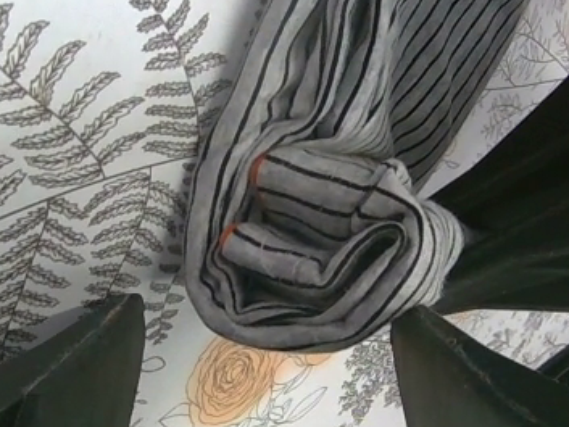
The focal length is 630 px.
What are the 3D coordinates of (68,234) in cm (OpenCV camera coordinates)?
(-4.5, 0.4, 13.1)

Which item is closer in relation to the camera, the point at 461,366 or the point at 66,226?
the point at 461,366

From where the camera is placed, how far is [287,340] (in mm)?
139

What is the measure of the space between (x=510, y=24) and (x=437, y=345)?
0.128 metres

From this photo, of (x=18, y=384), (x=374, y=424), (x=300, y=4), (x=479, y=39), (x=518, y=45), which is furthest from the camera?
(x=374, y=424)

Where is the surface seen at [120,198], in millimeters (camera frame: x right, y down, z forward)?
(-36, -3, 137)

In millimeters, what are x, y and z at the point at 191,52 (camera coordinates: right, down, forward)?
(-20, -35, 137)

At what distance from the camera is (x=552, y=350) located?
45.4 centimetres

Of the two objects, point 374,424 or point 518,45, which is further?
point 374,424

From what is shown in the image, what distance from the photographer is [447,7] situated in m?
0.177

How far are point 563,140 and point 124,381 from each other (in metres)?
0.117

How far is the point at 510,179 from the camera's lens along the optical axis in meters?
0.164

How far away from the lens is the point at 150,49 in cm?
12.9

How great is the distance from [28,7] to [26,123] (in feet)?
0.067

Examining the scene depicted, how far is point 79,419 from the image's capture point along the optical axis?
10.1cm

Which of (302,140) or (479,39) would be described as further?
(479,39)

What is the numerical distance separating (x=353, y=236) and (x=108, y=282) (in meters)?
0.057

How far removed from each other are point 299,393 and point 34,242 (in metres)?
0.125

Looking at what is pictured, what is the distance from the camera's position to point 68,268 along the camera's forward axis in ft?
0.439

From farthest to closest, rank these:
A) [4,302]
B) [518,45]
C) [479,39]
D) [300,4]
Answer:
[518,45]
[479,39]
[300,4]
[4,302]

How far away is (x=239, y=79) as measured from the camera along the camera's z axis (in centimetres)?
14.6

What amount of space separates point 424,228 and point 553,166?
0.170ft

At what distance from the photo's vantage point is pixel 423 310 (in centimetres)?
13.3
